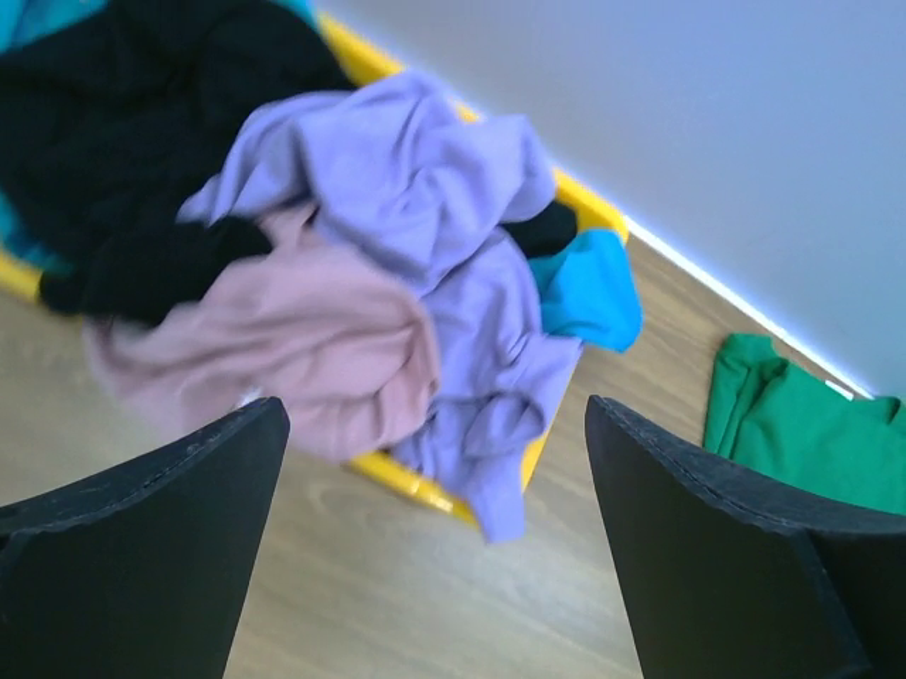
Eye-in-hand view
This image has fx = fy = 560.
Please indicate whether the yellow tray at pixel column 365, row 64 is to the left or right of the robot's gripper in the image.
Left.

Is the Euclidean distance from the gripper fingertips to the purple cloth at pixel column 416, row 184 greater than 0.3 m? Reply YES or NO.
NO.

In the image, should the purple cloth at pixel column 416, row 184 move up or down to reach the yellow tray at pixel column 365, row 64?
Up.

